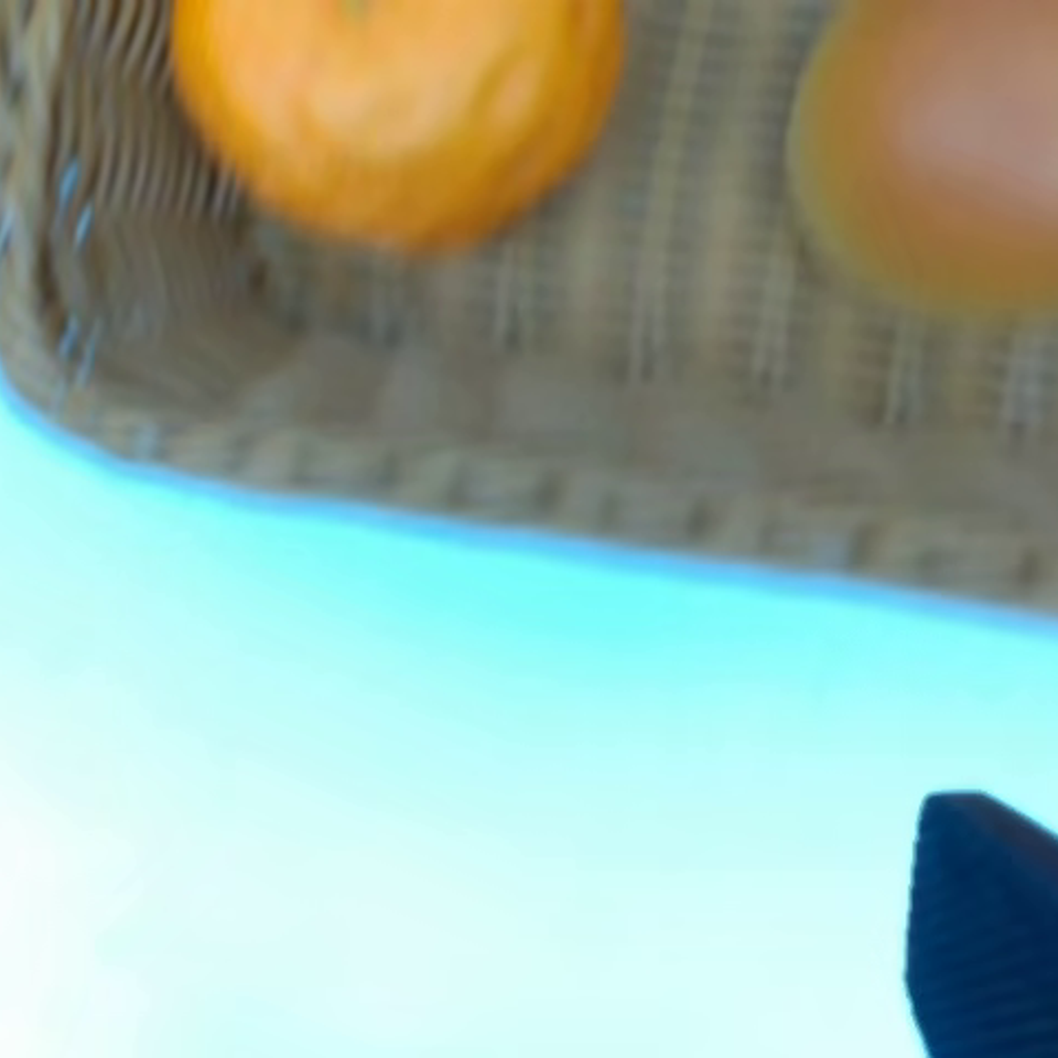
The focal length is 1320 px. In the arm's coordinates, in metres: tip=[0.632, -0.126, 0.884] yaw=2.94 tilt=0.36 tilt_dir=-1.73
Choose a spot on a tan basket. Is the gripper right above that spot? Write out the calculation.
Tan basket: at (644, 373)
Spot straight below the gripper: (405, 661)
Error right in the image ≈ 0.046 m
Error up in the image ≈ 0.057 m
Image right, in the arm's axes = (cos(yaw), sin(yaw)) = (cos(2.94), sin(2.94)) = (-0.980, 0.200)
Image up, in the arm's axes = (-sin(yaw), cos(yaw)) = (-0.200, -0.980)
Move = error right · image right + error up · image up = 0.046 · (-0.980, 0.200) + 0.057 · (-0.200, -0.980) = (-0.056, -0.047) m
Goal = tip + move = (0.632, -0.126) + (-0.056, -0.047) = (0.576, -0.173) m
Length of the move = √((-0.056)² + (-0.047)²) = 0.073 m
Lined up (within 0.02 m)? 0.073 ≥ 0.02, so no
